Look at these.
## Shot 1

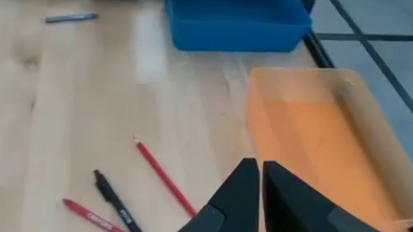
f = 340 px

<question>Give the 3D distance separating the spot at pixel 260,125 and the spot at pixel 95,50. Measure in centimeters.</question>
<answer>29.8</answer>
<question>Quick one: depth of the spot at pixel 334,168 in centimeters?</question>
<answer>49.2</answer>
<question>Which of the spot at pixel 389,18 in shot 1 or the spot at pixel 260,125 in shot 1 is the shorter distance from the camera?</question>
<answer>spot at pixel 260,125 in shot 1</answer>
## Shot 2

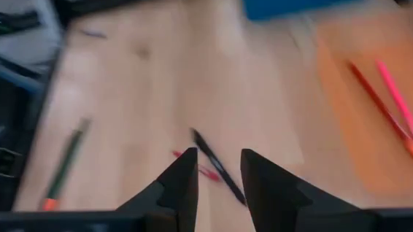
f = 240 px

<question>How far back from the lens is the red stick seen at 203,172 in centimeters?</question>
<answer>35.1</answer>
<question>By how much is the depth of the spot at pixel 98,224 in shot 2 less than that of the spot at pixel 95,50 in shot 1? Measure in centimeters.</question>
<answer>53.3</answer>
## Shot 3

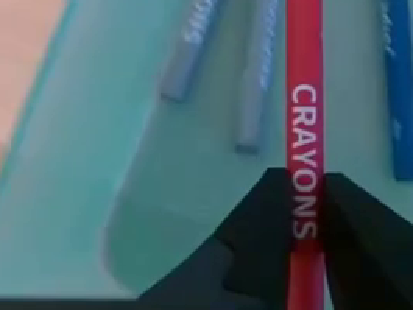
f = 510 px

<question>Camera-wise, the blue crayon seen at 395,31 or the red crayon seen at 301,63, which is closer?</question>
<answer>red crayon</answer>
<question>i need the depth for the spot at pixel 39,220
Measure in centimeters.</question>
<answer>17.0</answer>
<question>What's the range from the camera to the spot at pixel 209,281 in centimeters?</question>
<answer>6.4</answer>
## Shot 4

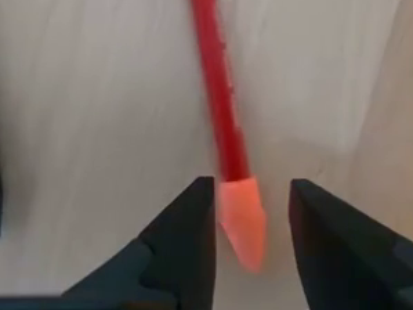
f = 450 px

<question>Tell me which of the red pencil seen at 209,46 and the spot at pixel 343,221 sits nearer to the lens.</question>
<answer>spot at pixel 343,221</answer>
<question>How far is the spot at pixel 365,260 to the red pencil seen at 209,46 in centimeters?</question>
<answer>7.4</answer>
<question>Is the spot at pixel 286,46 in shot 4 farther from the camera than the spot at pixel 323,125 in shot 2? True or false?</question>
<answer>False</answer>
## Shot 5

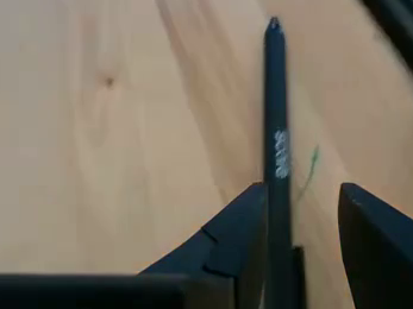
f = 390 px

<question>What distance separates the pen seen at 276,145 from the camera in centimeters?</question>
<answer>14.1</answer>
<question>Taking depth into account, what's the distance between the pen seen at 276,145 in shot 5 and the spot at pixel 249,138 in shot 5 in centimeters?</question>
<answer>1.3</answer>
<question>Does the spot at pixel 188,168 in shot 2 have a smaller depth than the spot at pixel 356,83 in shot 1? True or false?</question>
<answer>True</answer>
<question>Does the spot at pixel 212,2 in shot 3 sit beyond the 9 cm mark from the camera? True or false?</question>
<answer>True</answer>
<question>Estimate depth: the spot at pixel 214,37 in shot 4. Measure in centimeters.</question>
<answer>12.2</answer>
